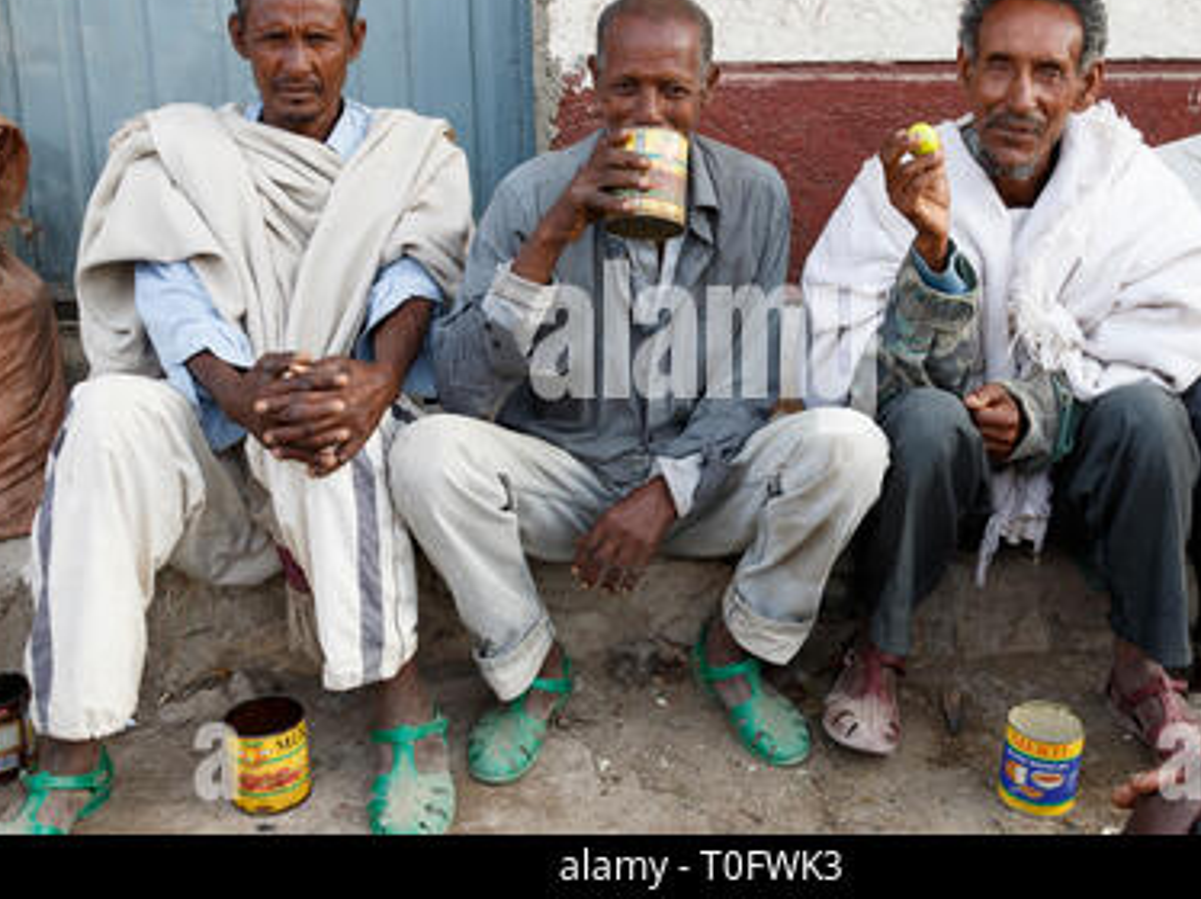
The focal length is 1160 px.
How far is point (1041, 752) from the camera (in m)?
2.180
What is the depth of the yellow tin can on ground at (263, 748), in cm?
213.9
